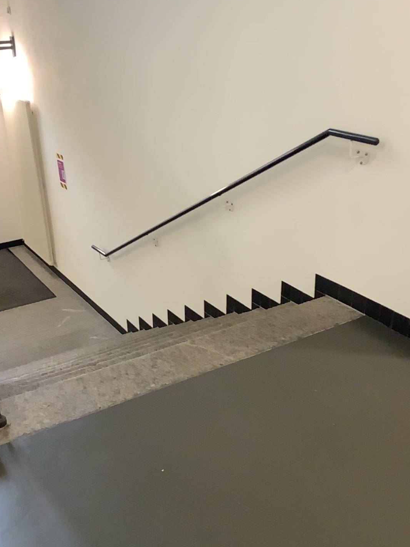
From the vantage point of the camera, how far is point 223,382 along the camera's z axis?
265 cm

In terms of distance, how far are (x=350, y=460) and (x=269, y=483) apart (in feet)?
1.04

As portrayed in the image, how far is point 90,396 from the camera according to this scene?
254 cm

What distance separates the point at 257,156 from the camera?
364 cm

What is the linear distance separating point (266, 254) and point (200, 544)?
7.36 feet

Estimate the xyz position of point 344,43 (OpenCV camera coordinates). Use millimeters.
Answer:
(646, -1062, 2896)

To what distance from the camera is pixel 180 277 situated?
483cm

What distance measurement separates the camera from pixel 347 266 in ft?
10.6

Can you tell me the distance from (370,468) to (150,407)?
89 centimetres

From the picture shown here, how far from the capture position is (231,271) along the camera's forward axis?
4.19 m

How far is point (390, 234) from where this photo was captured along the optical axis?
291cm

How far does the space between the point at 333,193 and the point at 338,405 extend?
47.0 inches

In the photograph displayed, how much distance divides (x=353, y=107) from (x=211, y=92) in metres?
1.22

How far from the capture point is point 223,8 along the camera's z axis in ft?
11.9

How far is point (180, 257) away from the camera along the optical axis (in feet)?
15.6

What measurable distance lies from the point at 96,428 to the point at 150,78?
9.77 feet

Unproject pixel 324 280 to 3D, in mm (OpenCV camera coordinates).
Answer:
(663, 40, 3410)

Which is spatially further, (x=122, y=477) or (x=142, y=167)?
(x=142, y=167)

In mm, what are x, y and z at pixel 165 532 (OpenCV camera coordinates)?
(-122, 799, 1860)
